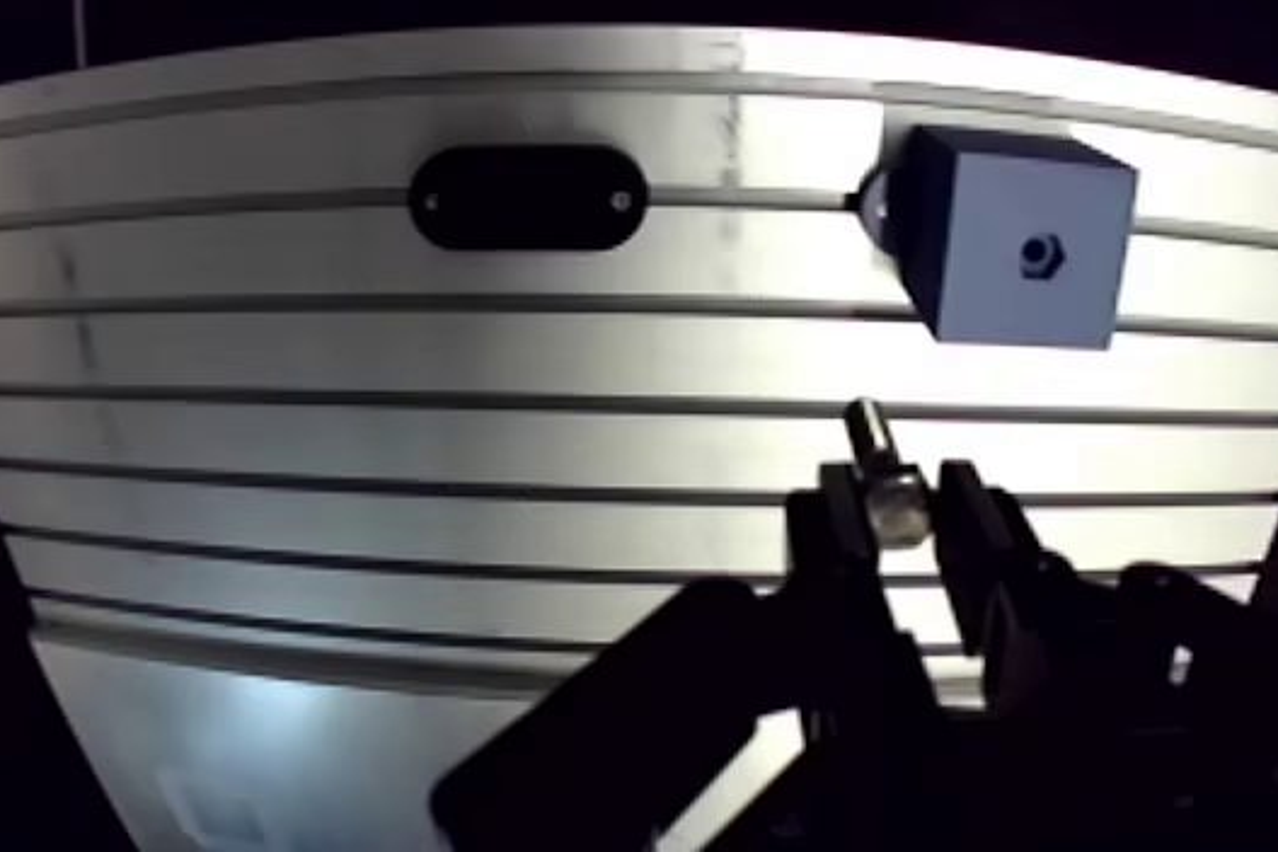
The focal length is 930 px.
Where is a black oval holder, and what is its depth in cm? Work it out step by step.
Location: (528, 194)
Endpoints: (528, 144), (528, 250)
Apparent size = 250 − 144 = 106 px
Real size ≈ 4.5 cm
Distance from the camera = focal length × real size / apparent size = 930 × 4.5 / 106 = 39.5 cm
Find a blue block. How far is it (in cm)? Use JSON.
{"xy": [1022, 245], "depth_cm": 33.3}
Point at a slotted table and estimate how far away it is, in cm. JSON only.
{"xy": [390, 439], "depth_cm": 43.9}
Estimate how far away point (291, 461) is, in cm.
44.3
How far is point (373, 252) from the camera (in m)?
0.397
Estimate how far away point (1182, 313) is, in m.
0.420
